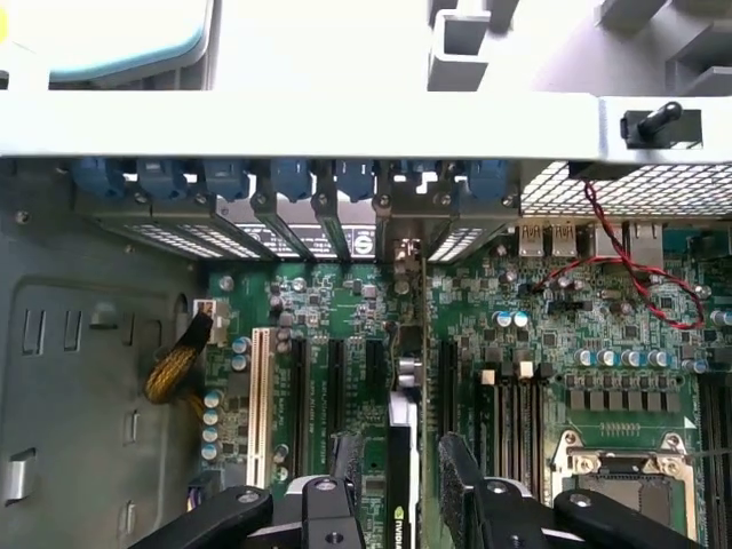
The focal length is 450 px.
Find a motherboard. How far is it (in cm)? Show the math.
Pixel: (567, 389)
Edges: (209, 392), (718, 387)
Apparent span = √((718 - 209)² + (392 - 387)²) = 509 px
Actual span ≈ 28.0 cm
Distance = focal length × actual span / apparent span = 450 × 28.0 / 509 = 24.8 cm
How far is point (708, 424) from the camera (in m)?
0.24
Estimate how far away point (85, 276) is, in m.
0.16
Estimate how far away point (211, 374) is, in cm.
25.3
